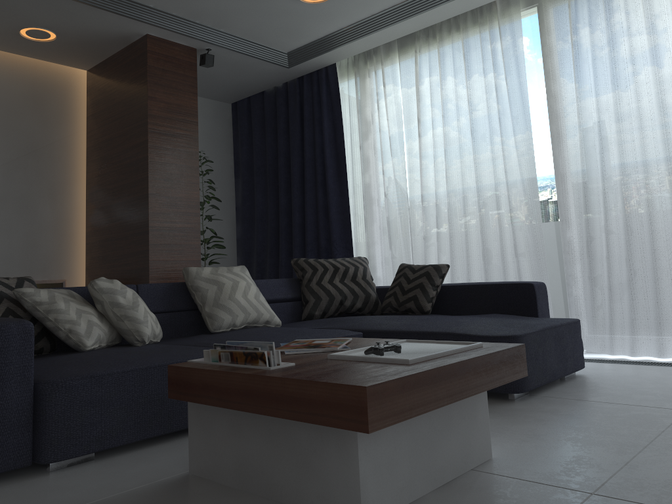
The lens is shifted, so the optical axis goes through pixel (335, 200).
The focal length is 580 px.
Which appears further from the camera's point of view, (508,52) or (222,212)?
(222,212)

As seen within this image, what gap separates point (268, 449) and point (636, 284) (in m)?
2.83

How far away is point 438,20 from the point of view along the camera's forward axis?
457 cm

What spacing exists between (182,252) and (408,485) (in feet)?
10.9

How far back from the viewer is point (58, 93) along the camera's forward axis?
16.8ft

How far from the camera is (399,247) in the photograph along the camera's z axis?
4.87m

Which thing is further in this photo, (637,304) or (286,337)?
(637,304)

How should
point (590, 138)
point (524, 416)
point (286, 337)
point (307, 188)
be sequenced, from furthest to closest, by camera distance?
point (307, 188) > point (590, 138) > point (286, 337) > point (524, 416)

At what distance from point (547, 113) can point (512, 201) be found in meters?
0.68

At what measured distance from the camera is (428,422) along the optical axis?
5.20 ft

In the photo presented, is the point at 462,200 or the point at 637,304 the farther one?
the point at 462,200

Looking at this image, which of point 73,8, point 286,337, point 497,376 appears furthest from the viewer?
point 73,8

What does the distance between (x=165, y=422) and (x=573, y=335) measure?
6.81 ft

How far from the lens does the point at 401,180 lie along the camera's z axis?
16.0 ft

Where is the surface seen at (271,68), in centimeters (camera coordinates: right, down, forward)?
(-60, -123, 540)

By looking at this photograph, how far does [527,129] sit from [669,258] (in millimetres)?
1257

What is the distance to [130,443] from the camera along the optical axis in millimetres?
2073

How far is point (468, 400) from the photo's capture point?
175 cm

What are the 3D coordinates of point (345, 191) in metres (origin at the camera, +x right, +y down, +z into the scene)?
(0.09, -0.08, 5.21)

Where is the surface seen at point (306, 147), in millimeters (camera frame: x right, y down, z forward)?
(-278, -498, 5526)

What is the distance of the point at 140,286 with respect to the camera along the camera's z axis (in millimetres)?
3181

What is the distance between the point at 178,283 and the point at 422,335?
143 centimetres

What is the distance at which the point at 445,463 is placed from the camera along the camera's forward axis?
5.31ft
